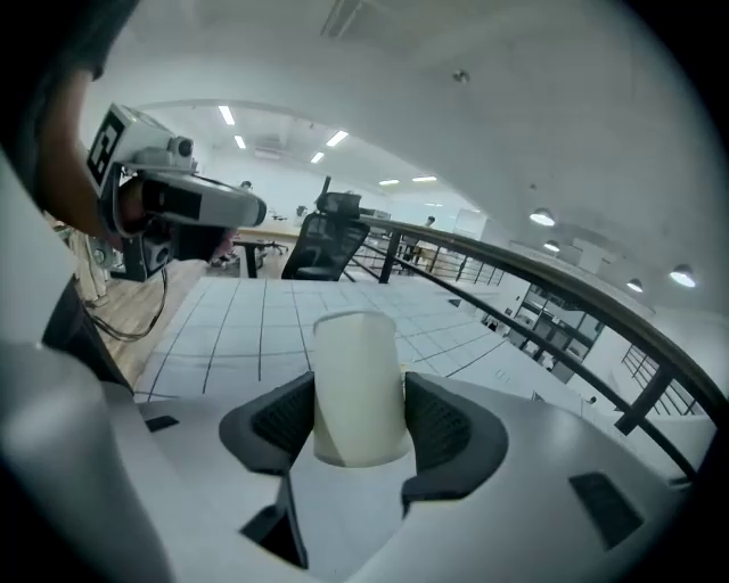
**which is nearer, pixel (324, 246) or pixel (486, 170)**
pixel (324, 246)

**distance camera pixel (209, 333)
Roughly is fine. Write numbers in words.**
twenty-one centimetres

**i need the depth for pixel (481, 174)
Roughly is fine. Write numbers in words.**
two hundred eighty centimetres

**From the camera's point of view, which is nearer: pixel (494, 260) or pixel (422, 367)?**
pixel (422, 367)

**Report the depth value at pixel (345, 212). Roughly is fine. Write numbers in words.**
one hundred five centimetres

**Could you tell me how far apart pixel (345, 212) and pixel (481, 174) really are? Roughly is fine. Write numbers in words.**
three hundred sixty-nine centimetres

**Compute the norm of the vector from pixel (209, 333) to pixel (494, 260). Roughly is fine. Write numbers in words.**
eighty-four centimetres

